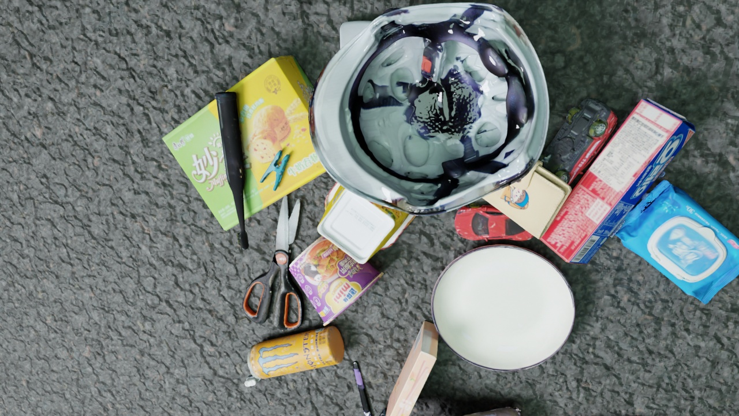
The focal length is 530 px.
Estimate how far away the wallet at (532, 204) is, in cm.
66.3
